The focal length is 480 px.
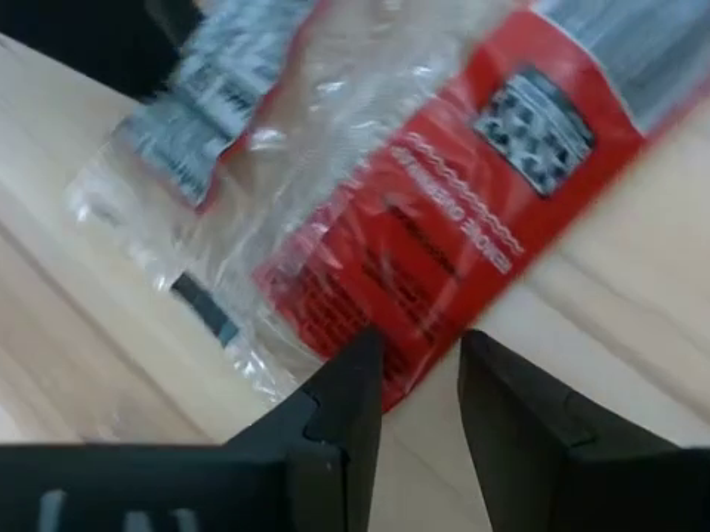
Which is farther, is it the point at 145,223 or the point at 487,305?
the point at 145,223

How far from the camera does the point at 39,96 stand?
14.6 cm

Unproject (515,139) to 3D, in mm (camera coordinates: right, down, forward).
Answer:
(35, -27, 101)

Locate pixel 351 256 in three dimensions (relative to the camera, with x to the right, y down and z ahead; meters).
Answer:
(-0.001, -0.002, 0.108)

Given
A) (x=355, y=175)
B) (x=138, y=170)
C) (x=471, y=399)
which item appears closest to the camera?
(x=471, y=399)

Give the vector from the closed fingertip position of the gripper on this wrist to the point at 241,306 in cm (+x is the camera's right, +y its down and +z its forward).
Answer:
(-4.2, -1.0, 0.8)

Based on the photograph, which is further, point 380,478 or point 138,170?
point 138,170

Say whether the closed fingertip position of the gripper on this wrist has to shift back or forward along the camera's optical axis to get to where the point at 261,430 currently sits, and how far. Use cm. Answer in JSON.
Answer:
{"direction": "back", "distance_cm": 4.6}

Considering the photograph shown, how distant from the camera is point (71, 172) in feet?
0.453

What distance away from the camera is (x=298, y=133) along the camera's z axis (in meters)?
0.119

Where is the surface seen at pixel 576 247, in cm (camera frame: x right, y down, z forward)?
(4.9, -0.4, 10.2)

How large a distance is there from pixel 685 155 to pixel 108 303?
0.143 metres

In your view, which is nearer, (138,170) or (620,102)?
(620,102)

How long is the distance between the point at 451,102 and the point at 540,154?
0.023 m

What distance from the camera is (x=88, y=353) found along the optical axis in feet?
0.412

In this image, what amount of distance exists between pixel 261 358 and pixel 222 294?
0.019 meters

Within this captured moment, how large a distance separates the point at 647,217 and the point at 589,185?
0.015 m

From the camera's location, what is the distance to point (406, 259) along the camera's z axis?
10.5 cm

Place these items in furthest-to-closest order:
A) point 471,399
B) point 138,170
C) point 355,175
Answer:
point 138,170 → point 355,175 → point 471,399

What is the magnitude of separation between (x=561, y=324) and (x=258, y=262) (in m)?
0.071

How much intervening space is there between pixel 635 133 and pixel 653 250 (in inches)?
0.99

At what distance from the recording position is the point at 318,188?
0.372ft

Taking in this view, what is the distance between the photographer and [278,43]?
0.404 feet

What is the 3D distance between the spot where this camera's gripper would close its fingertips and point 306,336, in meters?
0.026

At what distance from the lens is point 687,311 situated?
95mm

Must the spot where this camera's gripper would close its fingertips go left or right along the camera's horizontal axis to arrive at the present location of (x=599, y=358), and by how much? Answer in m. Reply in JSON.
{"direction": "right", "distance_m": 0.036}

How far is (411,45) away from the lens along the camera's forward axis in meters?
0.115
